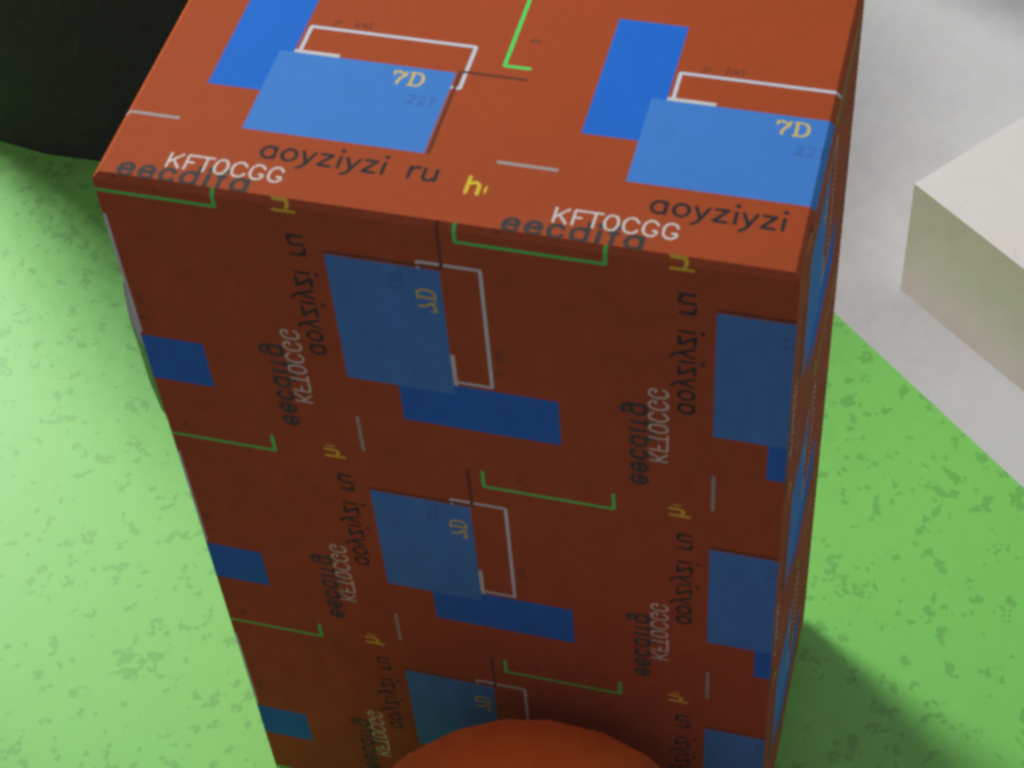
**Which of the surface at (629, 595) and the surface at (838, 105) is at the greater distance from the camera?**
The surface at (629, 595)

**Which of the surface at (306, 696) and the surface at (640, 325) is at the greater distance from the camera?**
The surface at (306, 696)

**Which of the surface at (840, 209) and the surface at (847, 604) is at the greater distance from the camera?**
The surface at (847, 604)

